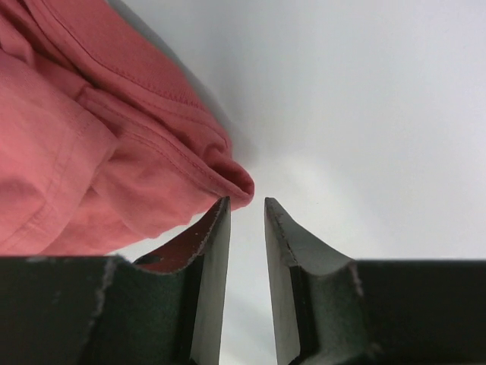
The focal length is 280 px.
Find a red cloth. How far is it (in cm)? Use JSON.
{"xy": [114, 152], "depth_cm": 14.9}
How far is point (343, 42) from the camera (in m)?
0.153
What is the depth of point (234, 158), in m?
0.195
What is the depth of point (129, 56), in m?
0.148
